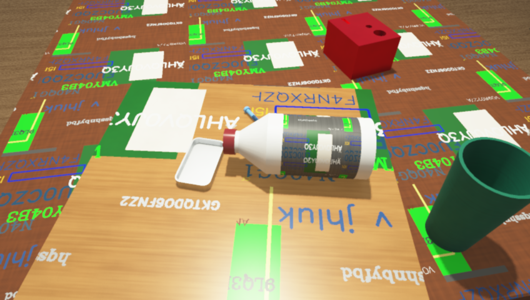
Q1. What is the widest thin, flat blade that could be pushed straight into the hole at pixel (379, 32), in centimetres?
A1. 2

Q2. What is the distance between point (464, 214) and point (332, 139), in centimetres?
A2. 13

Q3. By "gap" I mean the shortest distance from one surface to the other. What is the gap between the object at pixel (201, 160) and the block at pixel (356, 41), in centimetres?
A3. 24

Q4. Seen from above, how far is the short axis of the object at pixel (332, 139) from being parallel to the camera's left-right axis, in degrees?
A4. 87

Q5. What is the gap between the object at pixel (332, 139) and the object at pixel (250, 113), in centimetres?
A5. 4

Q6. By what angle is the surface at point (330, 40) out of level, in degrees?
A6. 90

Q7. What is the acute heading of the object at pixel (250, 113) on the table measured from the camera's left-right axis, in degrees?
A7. 57

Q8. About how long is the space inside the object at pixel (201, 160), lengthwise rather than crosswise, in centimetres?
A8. 7

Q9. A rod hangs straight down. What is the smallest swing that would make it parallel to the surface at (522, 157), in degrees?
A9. 6

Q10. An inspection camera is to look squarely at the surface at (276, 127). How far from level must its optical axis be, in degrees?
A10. 76

